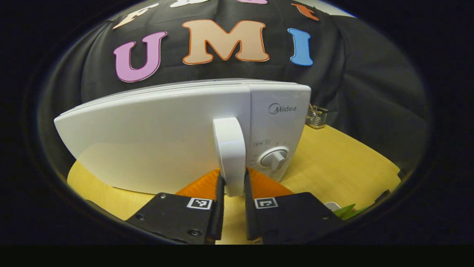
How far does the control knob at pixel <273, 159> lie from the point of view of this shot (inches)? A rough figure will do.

6

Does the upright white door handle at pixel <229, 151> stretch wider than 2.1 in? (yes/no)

no

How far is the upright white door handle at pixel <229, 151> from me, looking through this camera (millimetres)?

101

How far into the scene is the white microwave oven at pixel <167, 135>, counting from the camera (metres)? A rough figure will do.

0.12

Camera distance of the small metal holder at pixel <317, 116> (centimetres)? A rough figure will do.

48

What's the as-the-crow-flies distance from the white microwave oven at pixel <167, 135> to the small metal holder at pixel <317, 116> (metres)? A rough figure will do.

0.57

